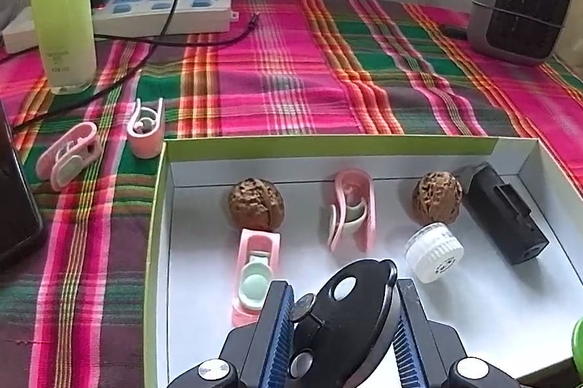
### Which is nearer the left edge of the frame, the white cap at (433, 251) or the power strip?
The power strip.

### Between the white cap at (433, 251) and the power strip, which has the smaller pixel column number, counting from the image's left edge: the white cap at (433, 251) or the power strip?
The power strip.

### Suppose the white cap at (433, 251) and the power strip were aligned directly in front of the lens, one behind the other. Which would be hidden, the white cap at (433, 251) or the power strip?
The power strip.

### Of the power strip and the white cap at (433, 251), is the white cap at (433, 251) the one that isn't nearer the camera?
No.

